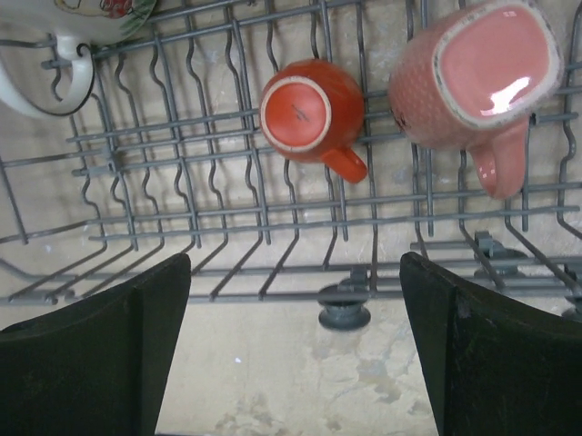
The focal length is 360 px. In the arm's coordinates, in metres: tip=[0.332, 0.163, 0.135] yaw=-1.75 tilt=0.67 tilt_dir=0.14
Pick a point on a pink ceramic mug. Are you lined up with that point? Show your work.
Pink ceramic mug: at (469, 79)
Where the gripper would land if lowered vertically: (335, 203)
Offset right in the picture: about 0.064 m
Offset up in the picture: about 0.071 m
Picture right, in the arm's axes = (cos(yaw), sin(yaw)) = (cos(-1.75), sin(-1.75)) = (-0.178, -0.984)
Picture up, in the arm's axes = (-sin(yaw), cos(yaw)) = (0.984, -0.178)
Move = offset right * picture right + offset up * picture up = 0.064 * (-0.178, -0.984) + 0.071 * (0.984, -0.178) = (0.058, -0.076) m
Goal = tip + move = (0.332, 0.163) + (0.058, -0.076) = (0.390, 0.087) m
Length of the move = sqrt(0.058^2 + (-0.076)^2) = 0.096 m
Lined up (within 0.02 m)? 0.096 >= 0.02, so no
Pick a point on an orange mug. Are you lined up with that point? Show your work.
Orange mug: at (312, 104)
Where the gripper would land if lowered vertically: (335, 203)
Offset right in the picture: about -0.004 m
Offset up in the picture: about 0.064 m
Picture right, in the arm's axes = (cos(yaw), sin(yaw)) = (cos(-1.75), sin(-1.75)) = (-0.178, -0.984)
Picture up, in the arm's axes = (-sin(yaw), cos(yaw)) = (0.984, -0.178)
Move = offset right * picture right + offset up * picture up = -0.004 * (-0.178, -0.984) + 0.064 * (0.984, -0.178) = (0.064, -0.007) m
Goal = tip + move = (0.332, 0.163) + (0.064, -0.007) = (0.396, 0.156) m
Length of the move = sqrt(0.064^2 + (-0.007)^2) = 0.064 m
Lined up (within 0.02 m)? 0.064 >= 0.02, so no
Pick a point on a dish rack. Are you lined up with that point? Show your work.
Dish rack: at (110, 153)
Where the gripper would land if lowered vertically: (335, 203)
Offset right in the picture: about -0.181 m
Offset up in the picture: about 0.033 m
Picture right, in the arm's axes = (cos(yaw), sin(yaw)) = (cos(-1.75), sin(-1.75)) = (-0.178, -0.984)
Picture up, in the arm's axes = (-sin(yaw), cos(yaw)) = (0.984, -0.178)
Move = offset right * picture right + offset up * picture up = -0.181 * (-0.178, -0.984) + 0.033 * (0.984, -0.178) = (0.065, 0.172) m
Goal = tip + move = (0.332, 0.163) + (0.065, 0.172) = (0.397, 0.335) m
Length of the move = sqrt(0.065^2 + 0.172^2) = 0.184 m
Lined up (within 0.02 m)? 0.184 >= 0.02, so no
